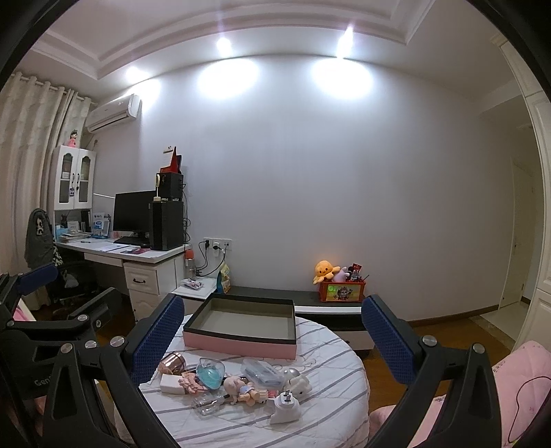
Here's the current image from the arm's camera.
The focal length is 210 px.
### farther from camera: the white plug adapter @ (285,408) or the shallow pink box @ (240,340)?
The shallow pink box.

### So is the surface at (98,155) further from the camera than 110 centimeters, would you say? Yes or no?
Yes.

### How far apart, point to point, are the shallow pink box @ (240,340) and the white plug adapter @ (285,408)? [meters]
About 0.208 meters.

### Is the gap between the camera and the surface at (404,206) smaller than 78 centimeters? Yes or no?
No.

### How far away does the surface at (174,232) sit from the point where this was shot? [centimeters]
About 147.7 centimeters.

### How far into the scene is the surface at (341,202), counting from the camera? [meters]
About 1.544 meters.

